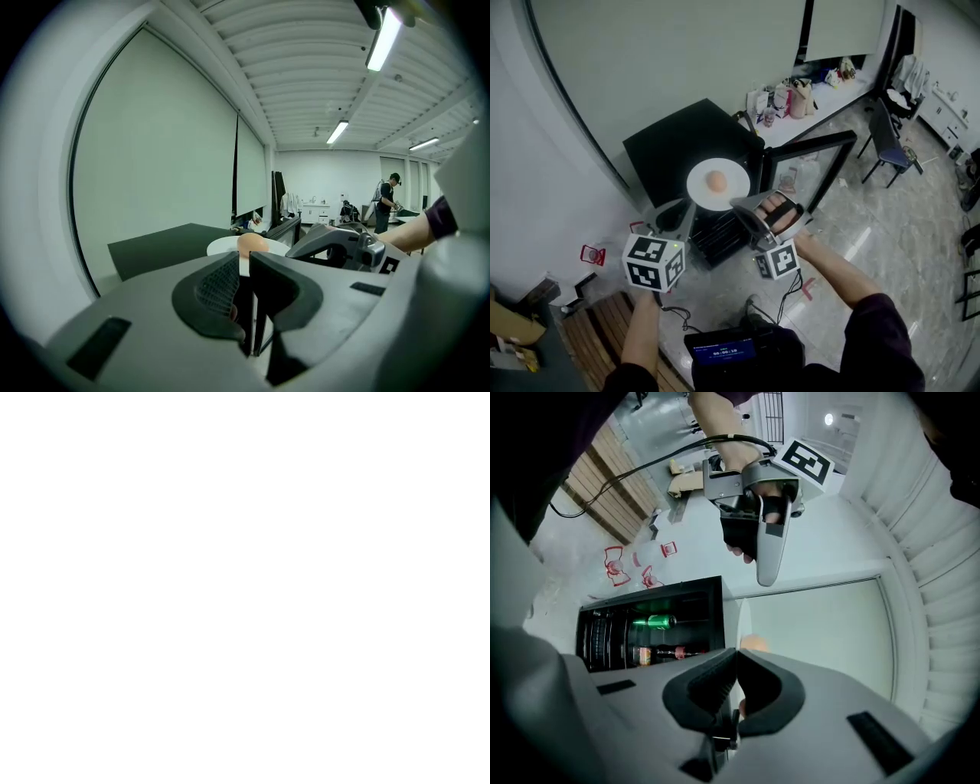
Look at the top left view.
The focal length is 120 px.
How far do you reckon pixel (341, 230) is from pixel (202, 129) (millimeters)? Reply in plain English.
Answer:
The real-world distance between pixel (341, 230) and pixel (202, 129) is approximately 1310 mm.
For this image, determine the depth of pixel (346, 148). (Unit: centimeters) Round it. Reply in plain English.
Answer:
The camera sees pixel (346, 148) at a depth of 314 cm.
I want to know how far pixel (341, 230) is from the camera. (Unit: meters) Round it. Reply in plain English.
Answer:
The depth of pixel (341, 230) is 0.13 m.
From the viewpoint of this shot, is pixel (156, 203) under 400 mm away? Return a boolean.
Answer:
false
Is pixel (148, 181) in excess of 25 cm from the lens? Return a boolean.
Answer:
true
